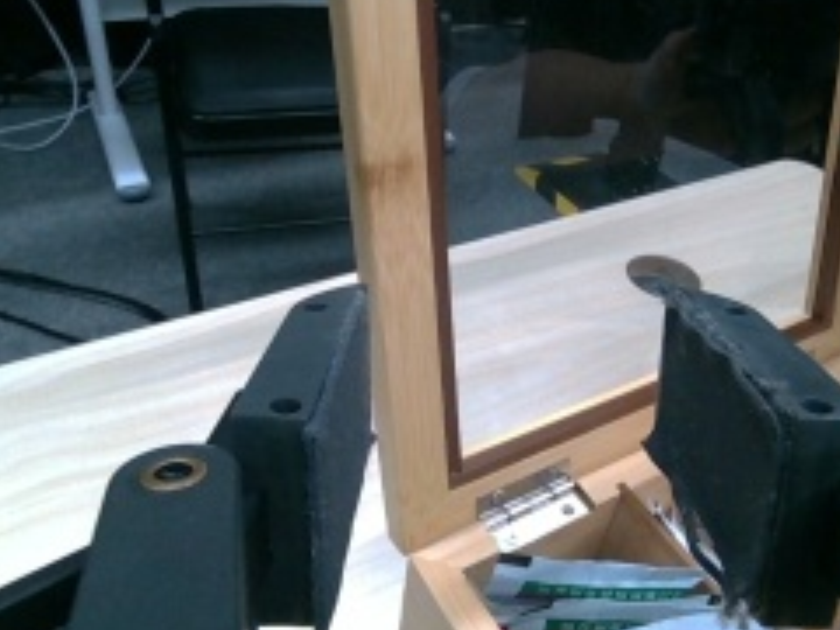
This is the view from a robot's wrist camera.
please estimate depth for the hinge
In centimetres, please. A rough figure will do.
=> 25
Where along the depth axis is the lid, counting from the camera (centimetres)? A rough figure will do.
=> 24
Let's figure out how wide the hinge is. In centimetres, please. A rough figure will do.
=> 2
